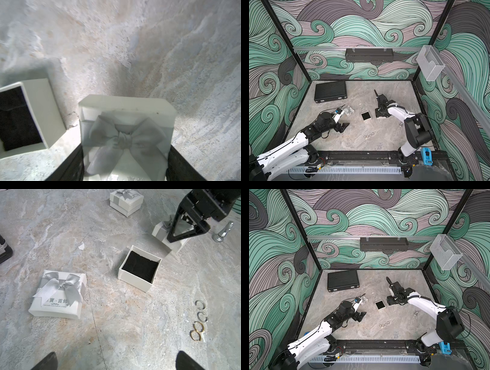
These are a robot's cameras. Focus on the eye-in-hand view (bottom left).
Q: offset fingertips→the small closed box at pixel (126,199), gripper frame, all three axes
[centimetres]
A: right: 3cm, then up: 14cm, then forward: 35cm
Q: In this image, how far are the gripper's fingertips from the flat box at pixel (58,304)? [centimetres]
A: 14cm
